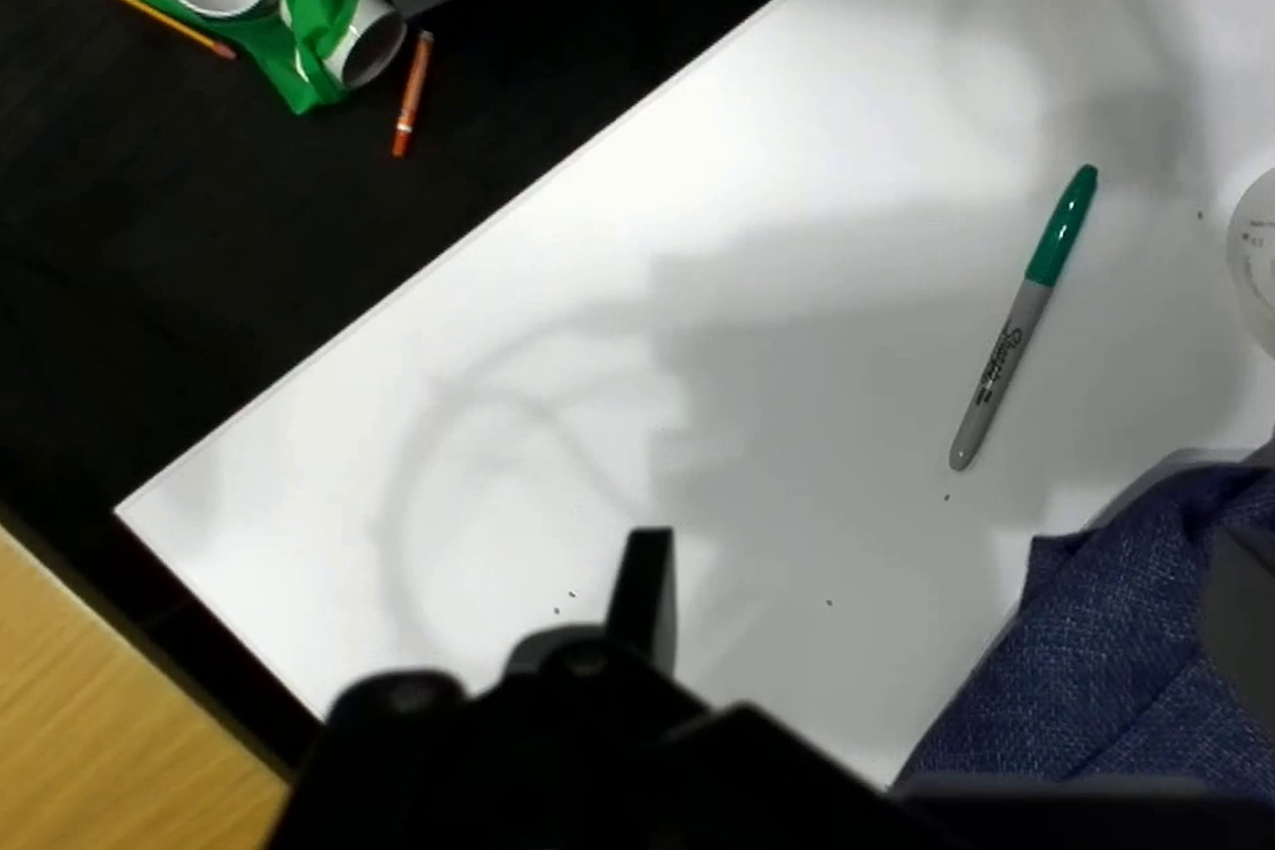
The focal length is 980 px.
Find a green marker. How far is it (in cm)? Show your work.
Pixel: (1075, 199)
Endpoints: (957, 471), (1089, 165)
Span in the image = √((1089 - 957)² + (471 - 165)²) = 333 px
Real span ≈ 13.4 cm
Distance = focal length × real span / span in the image = 980 × 13.4 / 333 = 39.4 cm
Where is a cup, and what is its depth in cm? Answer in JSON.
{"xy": [372, 42], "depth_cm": 101.6}
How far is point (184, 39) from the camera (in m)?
1.05
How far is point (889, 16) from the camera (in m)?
0.39
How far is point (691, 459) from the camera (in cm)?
42.3
